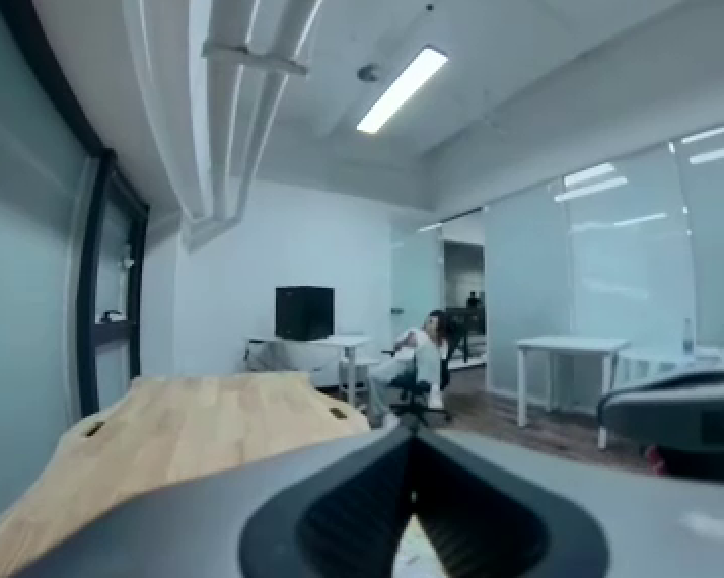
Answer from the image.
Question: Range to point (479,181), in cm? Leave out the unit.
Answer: 379.5

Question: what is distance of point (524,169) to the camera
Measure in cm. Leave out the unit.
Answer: 312.2

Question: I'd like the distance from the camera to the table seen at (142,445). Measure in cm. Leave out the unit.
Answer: 61.2

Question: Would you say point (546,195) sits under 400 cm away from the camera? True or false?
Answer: True.

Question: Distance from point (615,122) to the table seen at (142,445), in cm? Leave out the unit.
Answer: 380.2

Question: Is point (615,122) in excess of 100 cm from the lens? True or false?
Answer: True.

